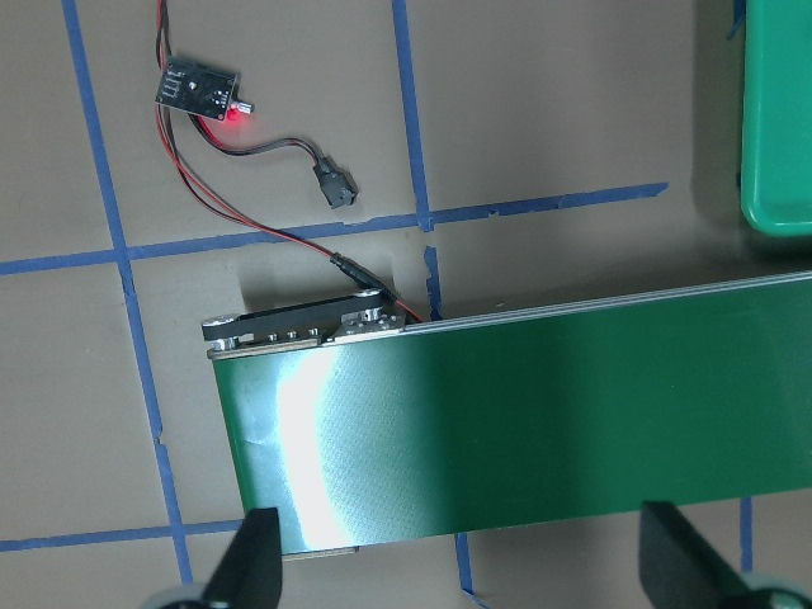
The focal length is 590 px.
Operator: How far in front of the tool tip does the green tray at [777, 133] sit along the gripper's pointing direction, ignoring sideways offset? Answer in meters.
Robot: Roughly 0.297 m
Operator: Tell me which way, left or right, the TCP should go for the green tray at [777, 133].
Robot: Right
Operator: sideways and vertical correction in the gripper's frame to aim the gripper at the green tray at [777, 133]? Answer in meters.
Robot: Right: 0.258 m and up: 0.154 m
